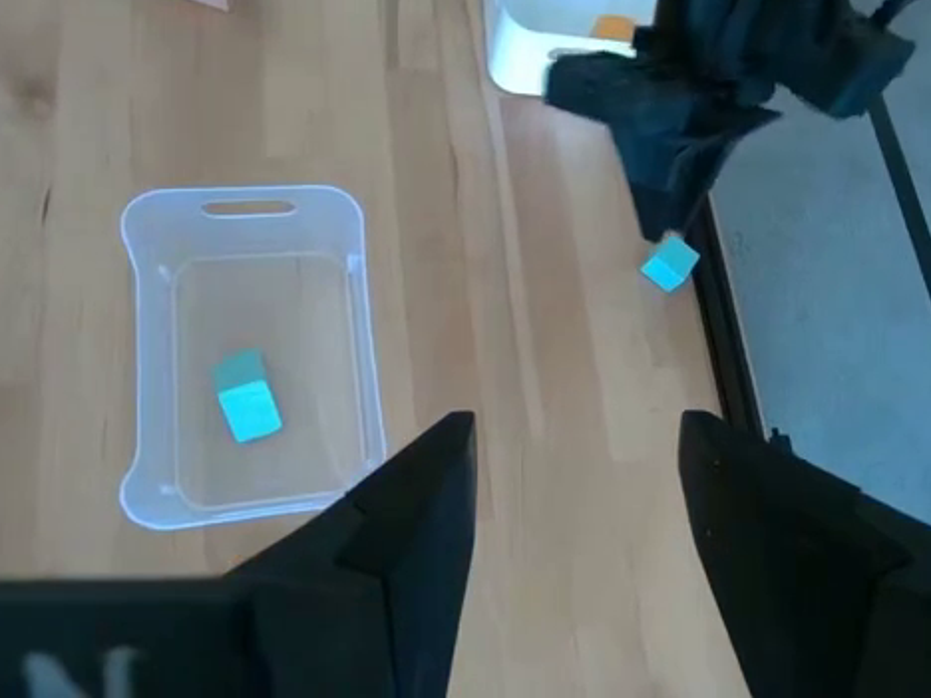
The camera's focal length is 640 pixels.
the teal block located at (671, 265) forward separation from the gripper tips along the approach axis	41.8 cm
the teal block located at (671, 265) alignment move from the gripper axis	12.2 cm right, 7.5 cm down
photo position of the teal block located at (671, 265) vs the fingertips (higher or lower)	higher
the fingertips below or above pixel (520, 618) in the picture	above
